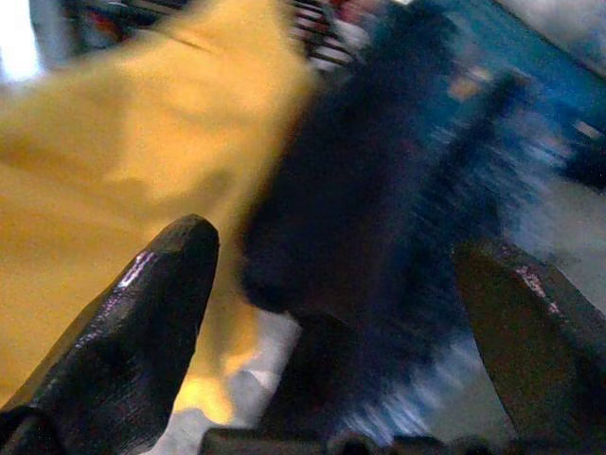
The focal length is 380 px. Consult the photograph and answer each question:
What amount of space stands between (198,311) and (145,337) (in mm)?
27

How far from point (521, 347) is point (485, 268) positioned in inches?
0.74

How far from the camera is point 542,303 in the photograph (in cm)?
7.0

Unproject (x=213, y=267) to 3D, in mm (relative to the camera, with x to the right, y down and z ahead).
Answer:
(-24, 12, 102)

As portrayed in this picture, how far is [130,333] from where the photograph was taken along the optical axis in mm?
62

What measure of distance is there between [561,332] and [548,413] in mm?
15

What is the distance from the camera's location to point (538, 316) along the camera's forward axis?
0.07 m

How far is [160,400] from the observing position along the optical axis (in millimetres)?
72

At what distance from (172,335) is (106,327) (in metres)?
0.02

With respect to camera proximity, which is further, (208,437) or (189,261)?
(189,261)

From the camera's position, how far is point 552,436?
0.06m

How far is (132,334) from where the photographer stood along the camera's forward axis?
0.205ft

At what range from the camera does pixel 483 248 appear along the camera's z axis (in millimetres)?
90

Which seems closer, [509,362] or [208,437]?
[208,437]

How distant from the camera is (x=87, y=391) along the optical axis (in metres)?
0.06

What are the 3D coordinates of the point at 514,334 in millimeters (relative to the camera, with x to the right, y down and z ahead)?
(43, 23, 78)

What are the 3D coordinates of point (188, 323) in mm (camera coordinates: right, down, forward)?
(-25, 22, 85)

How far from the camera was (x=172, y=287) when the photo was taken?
73mm

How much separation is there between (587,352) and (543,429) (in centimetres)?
1.7
